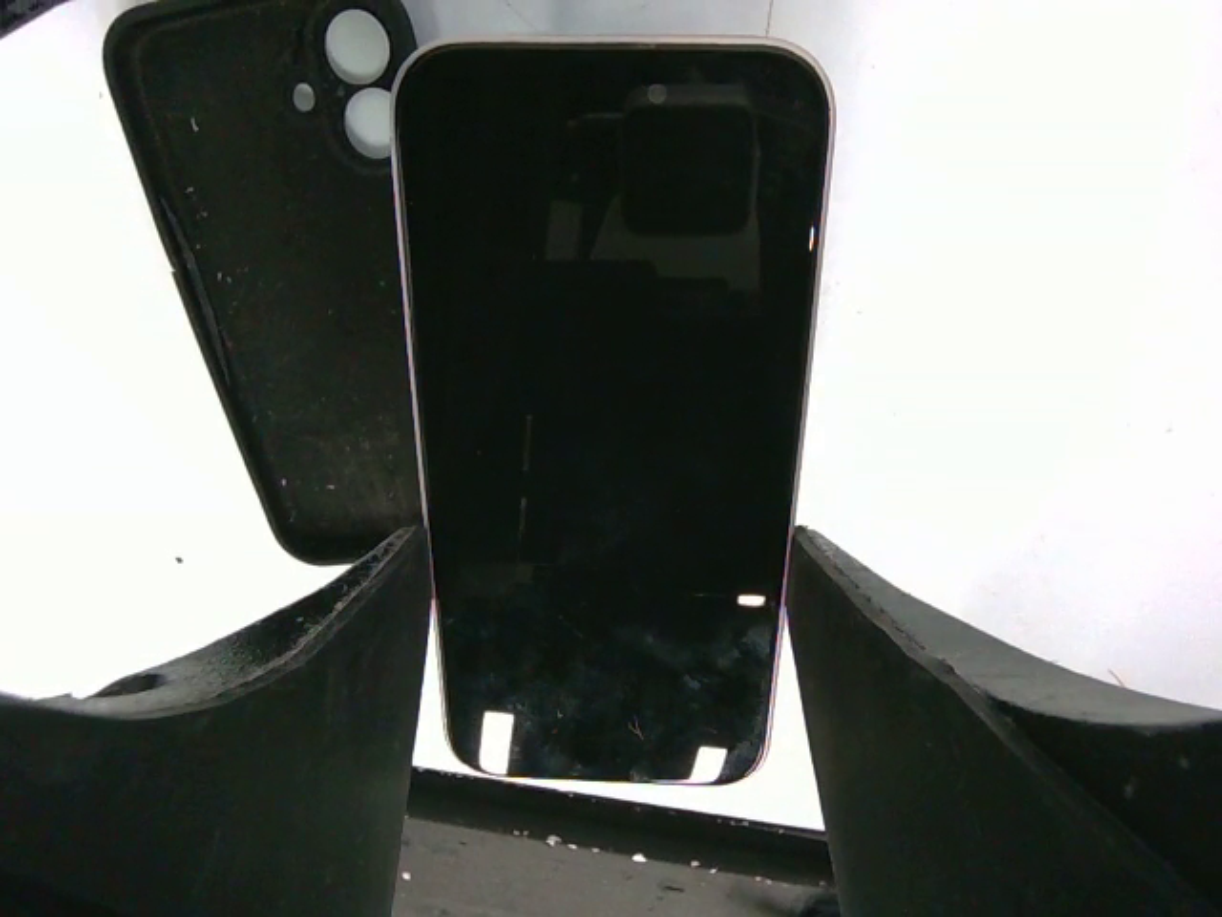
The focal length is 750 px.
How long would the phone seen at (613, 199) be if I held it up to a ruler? 14.4 cm.
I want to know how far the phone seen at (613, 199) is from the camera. 12.4 cm.
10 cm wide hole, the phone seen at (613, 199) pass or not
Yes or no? Yes.
